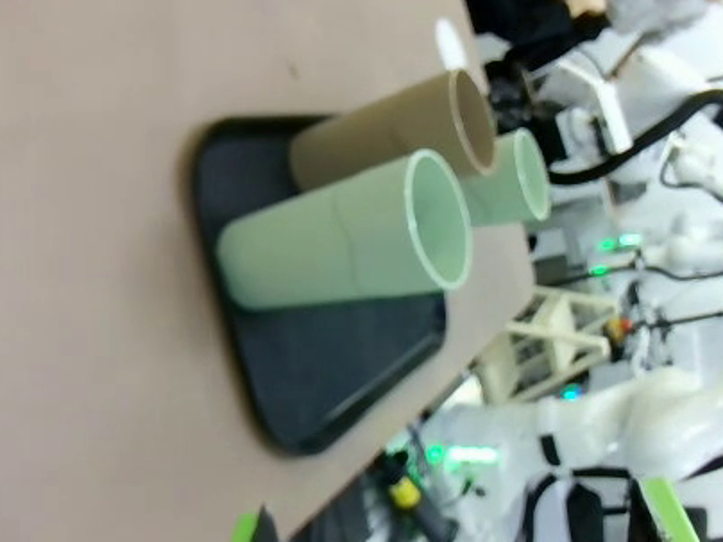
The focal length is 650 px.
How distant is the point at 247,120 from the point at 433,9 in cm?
54.5

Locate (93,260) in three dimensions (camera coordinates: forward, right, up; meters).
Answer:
(0.364, -0.158, 0.006)

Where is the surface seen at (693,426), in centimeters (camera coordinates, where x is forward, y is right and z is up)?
(78.3, 44.3, -21.1)

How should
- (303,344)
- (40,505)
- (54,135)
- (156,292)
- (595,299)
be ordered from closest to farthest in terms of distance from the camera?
1. (40,505)
2. (54,135)
3. (156,292)
4. (303,344)
5. (595,299)

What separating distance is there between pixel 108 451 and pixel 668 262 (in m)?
2.213

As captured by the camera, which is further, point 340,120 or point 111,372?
point 340,120

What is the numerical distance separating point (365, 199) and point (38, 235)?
7.52 inches

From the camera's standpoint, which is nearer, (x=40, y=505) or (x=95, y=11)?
(x=40, y=505)

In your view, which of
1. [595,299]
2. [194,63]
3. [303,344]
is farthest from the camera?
[595,299]

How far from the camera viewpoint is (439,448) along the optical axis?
972 millimetres

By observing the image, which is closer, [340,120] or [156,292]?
[156,292]

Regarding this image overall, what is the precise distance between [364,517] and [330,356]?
0.335m

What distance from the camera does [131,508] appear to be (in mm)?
349

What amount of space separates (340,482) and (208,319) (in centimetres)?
18.9

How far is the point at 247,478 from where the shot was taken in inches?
17.22

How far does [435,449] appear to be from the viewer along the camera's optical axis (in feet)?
3.158

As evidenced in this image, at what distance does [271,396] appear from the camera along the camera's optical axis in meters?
0.474

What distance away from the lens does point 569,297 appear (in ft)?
7.096

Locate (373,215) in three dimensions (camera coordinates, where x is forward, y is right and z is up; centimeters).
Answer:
(38.0, 0.7, 3.2)

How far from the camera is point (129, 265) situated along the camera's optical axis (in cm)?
38.7

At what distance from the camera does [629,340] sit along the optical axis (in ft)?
7.131

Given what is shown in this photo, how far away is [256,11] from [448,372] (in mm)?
439

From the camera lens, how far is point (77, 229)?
0.356m
